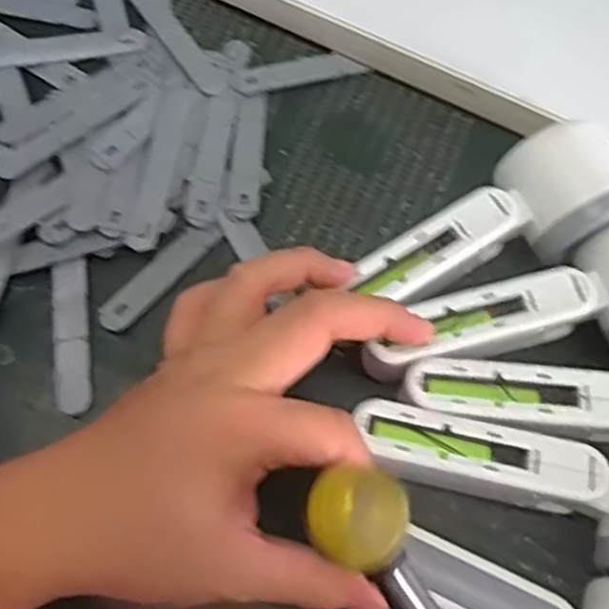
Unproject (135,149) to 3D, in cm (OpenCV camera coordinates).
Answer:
(-8.6, -7.9, 37.2)

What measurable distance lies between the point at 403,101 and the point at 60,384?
0.234m

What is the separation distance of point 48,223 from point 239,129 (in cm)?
10.9

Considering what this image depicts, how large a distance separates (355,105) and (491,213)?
0.364 ft

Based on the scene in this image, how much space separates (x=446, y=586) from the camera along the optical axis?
293mm

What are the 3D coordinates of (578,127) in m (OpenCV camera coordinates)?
(0.130, -0.084, 0.348)

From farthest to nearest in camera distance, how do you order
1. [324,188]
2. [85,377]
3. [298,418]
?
[324,188] > [85,377] > [298,418]

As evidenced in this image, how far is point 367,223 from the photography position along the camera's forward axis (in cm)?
38.6

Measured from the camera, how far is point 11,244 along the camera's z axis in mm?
359

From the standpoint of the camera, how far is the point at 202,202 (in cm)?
37.3

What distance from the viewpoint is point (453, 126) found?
0.408m

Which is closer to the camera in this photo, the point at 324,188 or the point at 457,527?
the point at 457,527

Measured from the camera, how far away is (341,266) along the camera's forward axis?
32.2 centimetres

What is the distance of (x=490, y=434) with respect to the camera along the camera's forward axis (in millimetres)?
313

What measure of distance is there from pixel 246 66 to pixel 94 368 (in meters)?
0.183

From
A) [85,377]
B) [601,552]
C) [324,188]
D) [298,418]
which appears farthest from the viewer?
[324,188]

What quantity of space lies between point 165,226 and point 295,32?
0.470ft

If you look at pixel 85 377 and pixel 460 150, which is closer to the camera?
pixel 85 377

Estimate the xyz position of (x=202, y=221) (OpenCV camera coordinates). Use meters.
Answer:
(-0.051, -0.042, 0.371)

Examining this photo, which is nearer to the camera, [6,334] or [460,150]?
[6,334]

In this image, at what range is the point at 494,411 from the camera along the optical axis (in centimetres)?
31.8

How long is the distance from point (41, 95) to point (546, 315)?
0.911 feet

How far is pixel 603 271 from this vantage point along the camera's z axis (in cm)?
34.3
